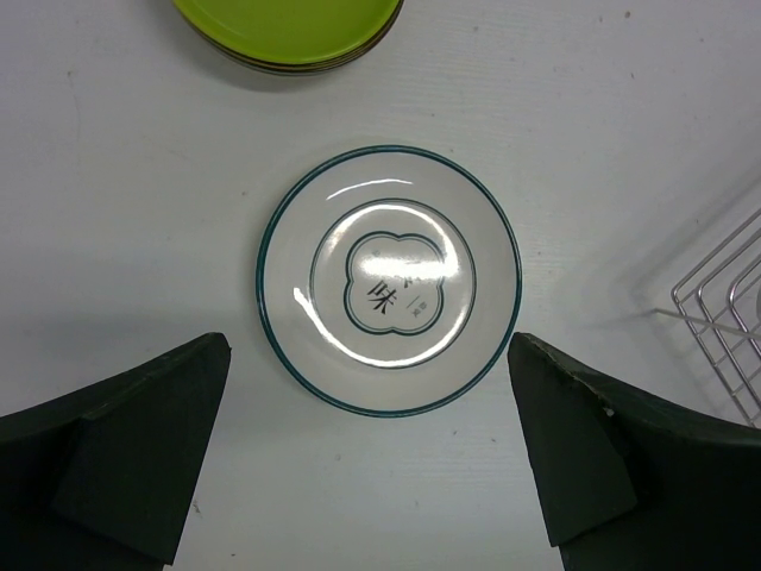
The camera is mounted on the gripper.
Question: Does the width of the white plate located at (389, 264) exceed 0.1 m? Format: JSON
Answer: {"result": true}

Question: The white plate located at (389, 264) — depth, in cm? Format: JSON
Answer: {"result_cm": 32.1}

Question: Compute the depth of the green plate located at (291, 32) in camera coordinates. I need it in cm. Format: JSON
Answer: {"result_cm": 28.0}

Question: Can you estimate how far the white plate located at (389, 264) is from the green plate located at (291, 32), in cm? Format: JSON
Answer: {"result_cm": 15.6}

